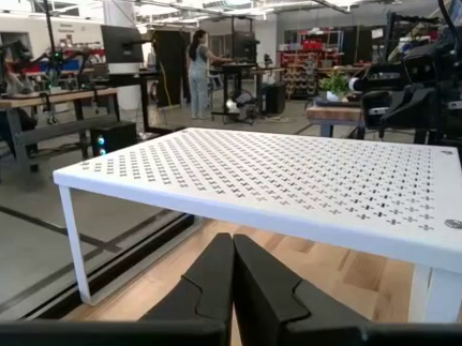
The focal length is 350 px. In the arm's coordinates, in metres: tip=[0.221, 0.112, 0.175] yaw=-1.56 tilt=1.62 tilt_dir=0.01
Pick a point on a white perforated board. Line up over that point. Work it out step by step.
White perforated board: at (366, 196)
Where the gripper would land: (237, 335)
Gap right in the picture: about 0.095 m
Gap up in the picture: about 0.120 m
Picture right, in the arm's axes = (cos(yaw), sin(yaw)) = (cos(-1.56), sin(-1.56)) = (0.011, -1.000)
Picture up, in the arm's axes = (-sin(yaw), cos(yaw)) = (1.000, 0.011)
Move = gap right * picture right + gap up * picture up = 0.095 * (0.011, -1.000) + 0.120 * (1.000, 0.011) = (0.121, -0.094) m
Goal = tip + move = (0.221, 0.112) + (0.121, -0.094) = (0.342, 0.018) m
Distance to move = sqrt(0.121^2 + (-0.094)^2) = 0.153 m
Lined up to begin with (within 0.02 m)? 0.153 >= 0.02, so no
